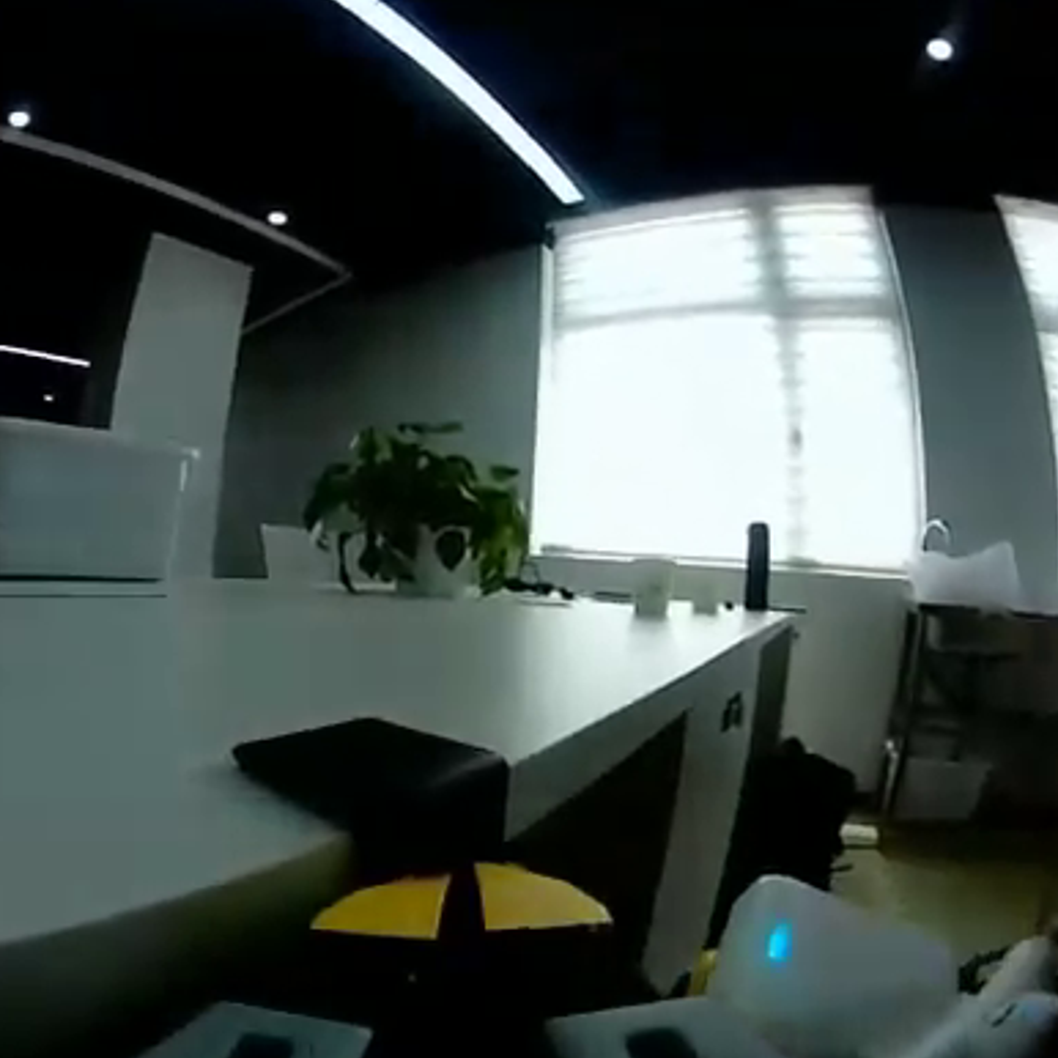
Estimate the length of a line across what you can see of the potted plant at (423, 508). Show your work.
Physical size ≈ 38.9 cm
Endpoints: (305, 508), (522, 508)
Size in pixels = 522 - 305 = 217 px
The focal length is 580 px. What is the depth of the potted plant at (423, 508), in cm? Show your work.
Distance = focal length · physical size / size in pixels = 580 · 38.9 / 217 = 104.0 cm
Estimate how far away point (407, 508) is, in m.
1.003
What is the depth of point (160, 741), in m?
0.145
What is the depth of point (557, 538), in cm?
259.8
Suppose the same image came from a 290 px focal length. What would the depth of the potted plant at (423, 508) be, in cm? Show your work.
Distance = focal length · physical size / size in pixels = 290 · 38.9 / 217 = 52.0 cm
